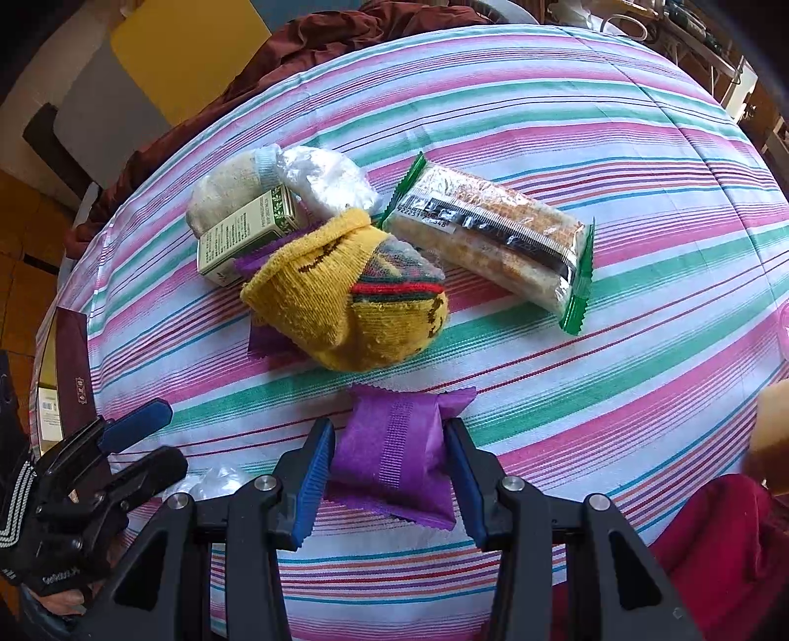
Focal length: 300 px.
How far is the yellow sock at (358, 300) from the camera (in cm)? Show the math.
True size ≈ 6.4 cm
Edges: (285, 245), (423, 349)
Size in the image = sqrt((423 - 285)^2 + (349 - 245)^2) = 173 px
Depth = focal length * true size / size in the image = 300 * 6.4 / 173 = 11.1 cm
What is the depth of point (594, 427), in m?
0.114
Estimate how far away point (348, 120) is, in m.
0.193
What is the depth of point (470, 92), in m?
0.171
